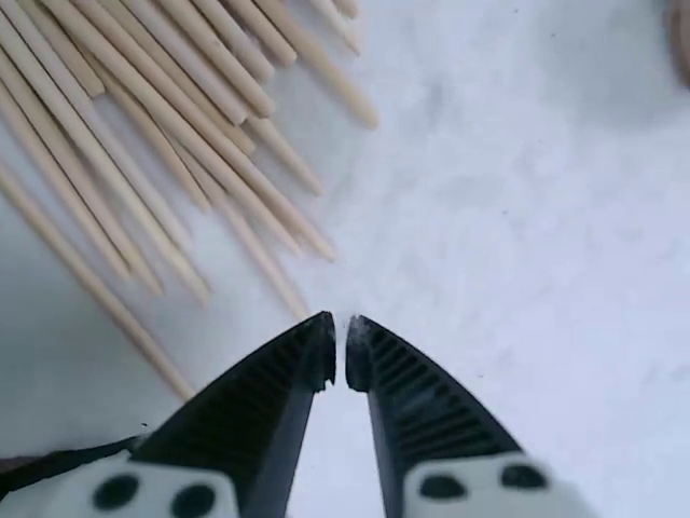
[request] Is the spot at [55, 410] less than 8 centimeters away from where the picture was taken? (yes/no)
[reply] No.
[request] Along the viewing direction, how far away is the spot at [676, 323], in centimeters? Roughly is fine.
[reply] 19 centimeters.
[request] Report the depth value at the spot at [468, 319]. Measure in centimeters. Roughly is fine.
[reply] 17 centimeters.
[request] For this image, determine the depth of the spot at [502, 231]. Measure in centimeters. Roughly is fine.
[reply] 16 centimeters.
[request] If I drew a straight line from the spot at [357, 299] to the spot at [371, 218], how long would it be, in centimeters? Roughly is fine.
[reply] 3 centimeters.
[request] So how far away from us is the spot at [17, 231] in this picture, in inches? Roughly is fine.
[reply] 6 inches.
